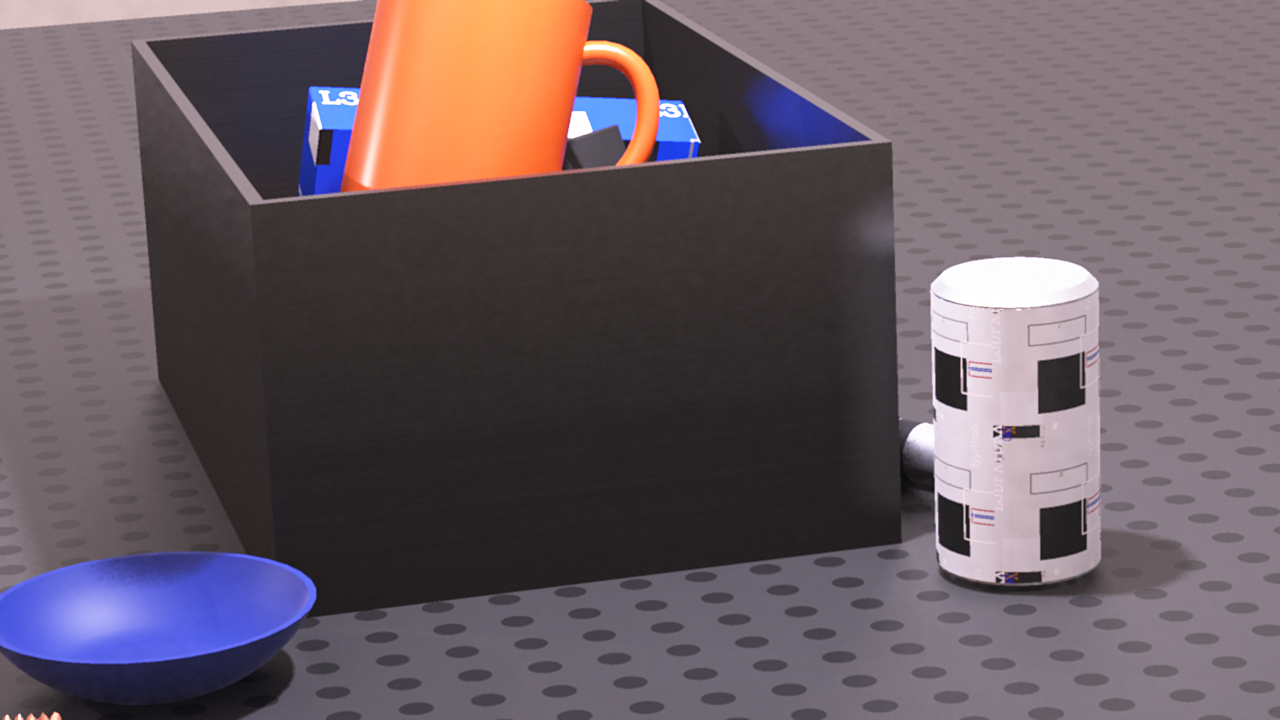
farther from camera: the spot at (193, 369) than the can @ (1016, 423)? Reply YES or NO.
YES
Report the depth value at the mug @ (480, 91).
Looks like 4.8 feet.
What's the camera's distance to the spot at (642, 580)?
About 4.8 feet from the camera.
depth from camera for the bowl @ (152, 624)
Depth: 4.6 feet.
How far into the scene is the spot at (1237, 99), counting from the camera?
It's about 7.6 feet away.
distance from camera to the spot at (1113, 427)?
Looks like 5.4 feet.
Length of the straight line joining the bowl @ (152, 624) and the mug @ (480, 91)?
Best guess: 0.8 feet.
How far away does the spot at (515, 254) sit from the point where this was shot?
4.7 feet or so.
